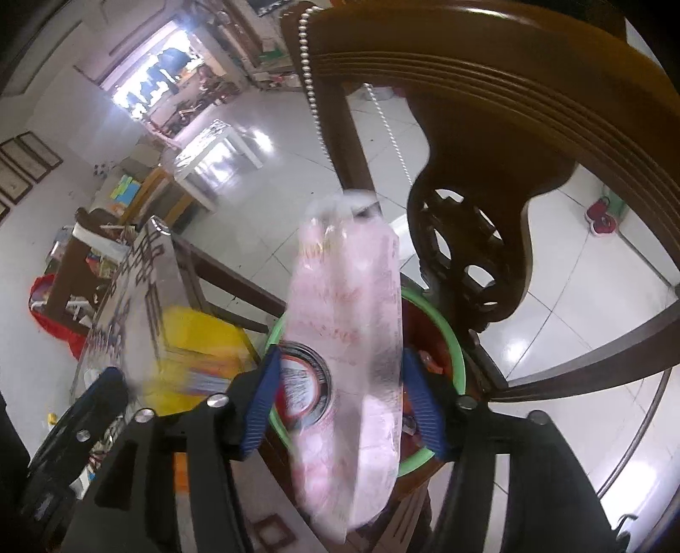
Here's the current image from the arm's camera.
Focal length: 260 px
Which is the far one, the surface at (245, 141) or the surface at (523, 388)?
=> The surface at (245, 141)
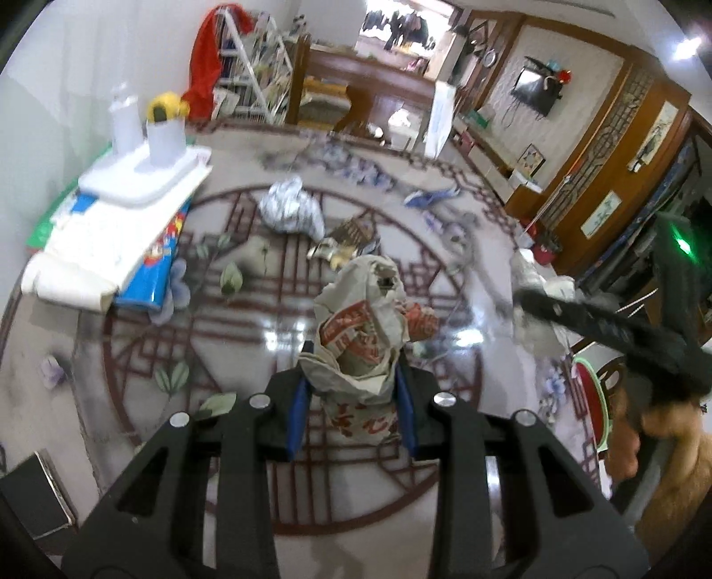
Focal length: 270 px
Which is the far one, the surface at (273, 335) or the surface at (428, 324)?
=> The surface at (273, 335)
